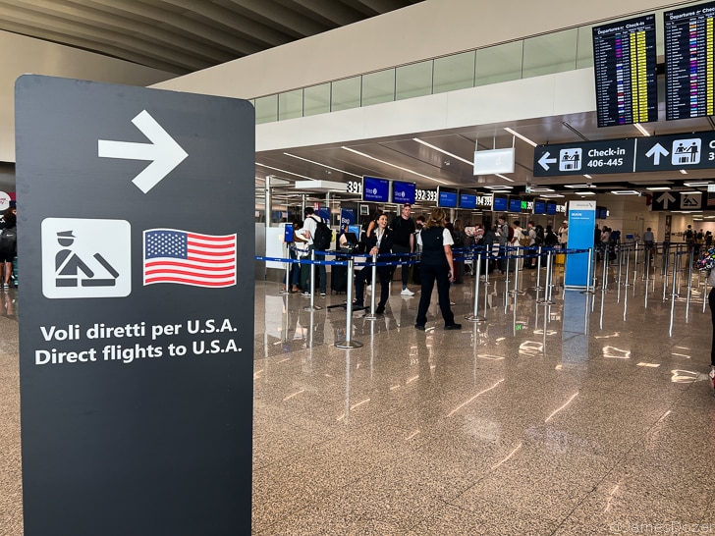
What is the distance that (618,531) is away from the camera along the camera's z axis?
8.74 feet

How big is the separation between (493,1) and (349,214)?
33.0 ft

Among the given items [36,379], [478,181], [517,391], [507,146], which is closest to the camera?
[36,379]

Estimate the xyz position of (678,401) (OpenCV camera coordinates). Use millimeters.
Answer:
(2797, 1161, 4738)

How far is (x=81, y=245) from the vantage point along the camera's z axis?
1778 millimetres

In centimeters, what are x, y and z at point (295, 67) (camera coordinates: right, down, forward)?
(-170, -548, 1483)

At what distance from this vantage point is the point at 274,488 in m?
3.03

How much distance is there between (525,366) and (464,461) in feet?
8.76

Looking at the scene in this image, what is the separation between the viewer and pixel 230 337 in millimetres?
2010

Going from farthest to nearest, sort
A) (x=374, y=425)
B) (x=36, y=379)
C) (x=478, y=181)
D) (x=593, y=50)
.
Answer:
(x=478, y=181)
(x=593, y=50)
(x=374, y=425)
(x=36, y=379)

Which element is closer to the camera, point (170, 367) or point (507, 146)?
point (170, 367)

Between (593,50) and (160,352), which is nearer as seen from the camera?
(160,352)

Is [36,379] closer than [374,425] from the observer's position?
Yes

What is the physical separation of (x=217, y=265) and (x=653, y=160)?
8.64 meters

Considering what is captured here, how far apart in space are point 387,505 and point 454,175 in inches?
656

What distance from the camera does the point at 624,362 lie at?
6074 millimetres

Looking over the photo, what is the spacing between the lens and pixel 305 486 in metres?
3.06

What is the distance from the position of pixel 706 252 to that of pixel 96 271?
18.0 feet

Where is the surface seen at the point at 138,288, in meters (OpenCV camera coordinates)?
(-0.75, 0.07, 1.86)

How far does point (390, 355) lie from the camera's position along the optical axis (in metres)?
6.21

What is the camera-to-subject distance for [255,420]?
407 centimetres

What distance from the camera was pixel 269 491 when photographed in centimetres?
300

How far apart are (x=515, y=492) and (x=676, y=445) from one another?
1.51m
